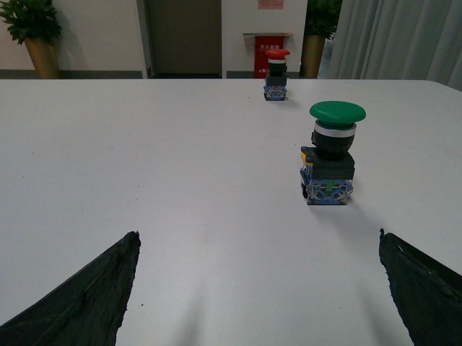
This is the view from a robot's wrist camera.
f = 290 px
is the gripper right of the green-capped button at column 332, row 155
Answer: No
If the gripper moves 20 cm in the direction it points, is it still short of the green-capped button at column 332, row 155, or not?
Answer: No
